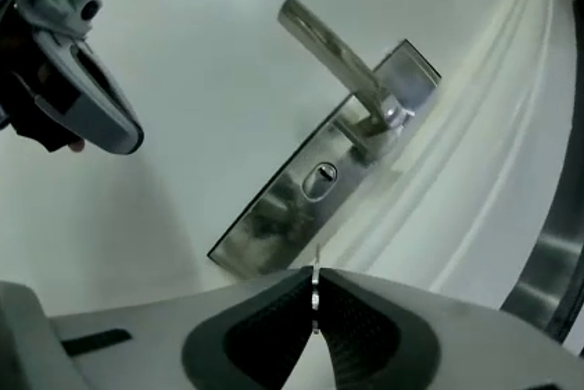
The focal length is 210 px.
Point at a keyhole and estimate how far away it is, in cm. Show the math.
Location: (319, 181)
Opposite edges: (306, 198), (334, 165)
Span in the image = √((334 − 306)² + (198 − 165)²) = 43 px
True span ≈ 4.2 cm
Depth = focal length × true span / span in the image = 210 × 4.2 / 43 = 20.5 cm
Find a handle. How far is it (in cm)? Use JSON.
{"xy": [336, 68], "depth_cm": 15.2}
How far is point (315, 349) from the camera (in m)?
0.170
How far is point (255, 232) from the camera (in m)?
0.194
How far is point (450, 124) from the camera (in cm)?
20.8
